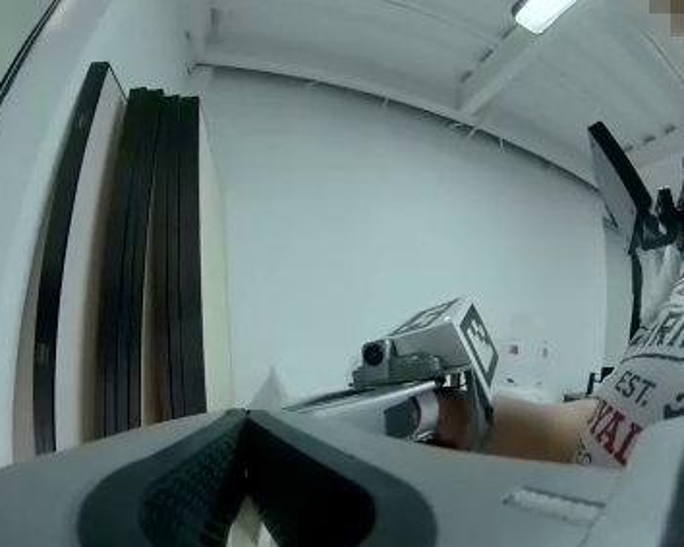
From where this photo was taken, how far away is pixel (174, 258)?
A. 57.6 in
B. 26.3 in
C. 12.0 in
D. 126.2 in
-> B
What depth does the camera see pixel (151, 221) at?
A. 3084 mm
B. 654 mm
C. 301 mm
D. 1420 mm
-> B
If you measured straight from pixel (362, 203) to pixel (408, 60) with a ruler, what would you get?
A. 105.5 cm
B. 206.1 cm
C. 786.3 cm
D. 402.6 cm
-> A
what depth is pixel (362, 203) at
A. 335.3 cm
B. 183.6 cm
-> B
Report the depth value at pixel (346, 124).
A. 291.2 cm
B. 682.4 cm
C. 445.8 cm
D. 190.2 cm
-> D
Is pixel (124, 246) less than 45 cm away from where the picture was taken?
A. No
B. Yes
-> A
